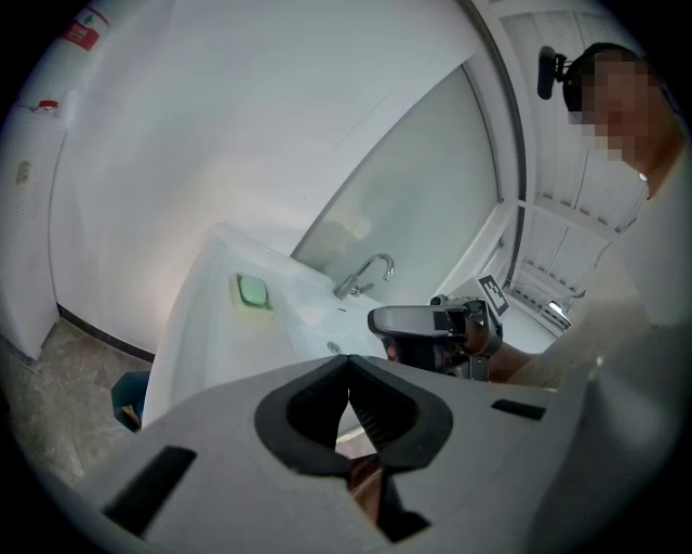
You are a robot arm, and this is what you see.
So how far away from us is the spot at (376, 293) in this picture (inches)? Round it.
It's 44in away.
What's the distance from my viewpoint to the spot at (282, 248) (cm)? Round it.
Estimated at 52cm.
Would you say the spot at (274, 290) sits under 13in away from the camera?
No.
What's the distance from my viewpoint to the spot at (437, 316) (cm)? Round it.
That's 14cm.
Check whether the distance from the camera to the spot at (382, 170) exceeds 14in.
Yes.
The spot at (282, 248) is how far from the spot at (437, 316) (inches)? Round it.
Estimated: 20in.
